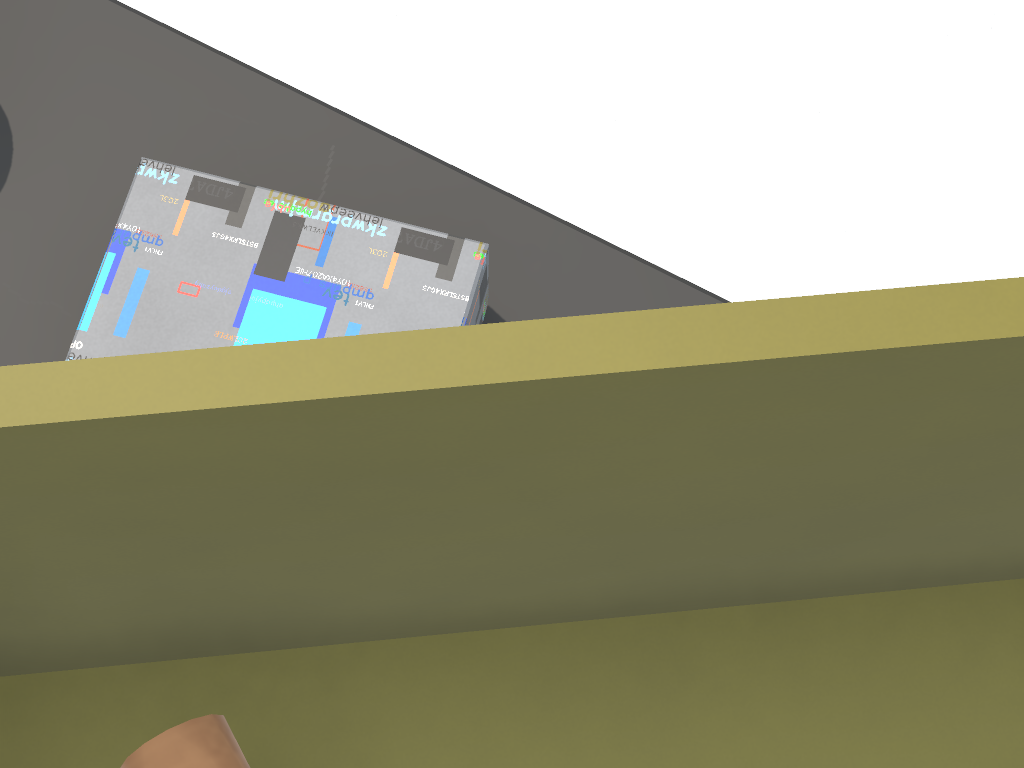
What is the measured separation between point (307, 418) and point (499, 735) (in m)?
0.163

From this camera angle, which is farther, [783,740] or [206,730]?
[783,740]

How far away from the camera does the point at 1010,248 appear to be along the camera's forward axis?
1389 millimetres

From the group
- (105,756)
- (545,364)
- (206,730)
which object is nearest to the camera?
(545,364)

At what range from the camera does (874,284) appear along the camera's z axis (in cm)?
137.7

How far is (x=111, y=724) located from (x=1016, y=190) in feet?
3.640

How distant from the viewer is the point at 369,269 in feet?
1.414

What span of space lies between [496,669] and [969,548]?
0.111 meters

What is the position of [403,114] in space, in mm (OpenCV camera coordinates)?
(-83, -206, 1419)

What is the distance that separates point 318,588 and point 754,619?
0.112 m

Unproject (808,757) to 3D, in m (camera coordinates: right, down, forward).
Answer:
(0.068, 0.086, 0.428)

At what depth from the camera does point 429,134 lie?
141.3 centimetres

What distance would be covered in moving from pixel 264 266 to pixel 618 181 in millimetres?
989

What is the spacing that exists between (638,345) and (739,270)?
1108mm

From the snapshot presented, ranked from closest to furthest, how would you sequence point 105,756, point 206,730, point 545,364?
point 545,364 < point 206,730 < point 105,756

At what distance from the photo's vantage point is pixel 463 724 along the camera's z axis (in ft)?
1.408

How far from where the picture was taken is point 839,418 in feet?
1.029

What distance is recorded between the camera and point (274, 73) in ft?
4.688

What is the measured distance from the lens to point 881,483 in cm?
35.4

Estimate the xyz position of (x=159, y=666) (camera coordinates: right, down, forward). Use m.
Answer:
(-0.082, 0.066, 0.433)

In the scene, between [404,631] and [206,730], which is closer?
[206,730]

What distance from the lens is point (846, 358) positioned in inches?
11.26

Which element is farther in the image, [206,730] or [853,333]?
[206,730]
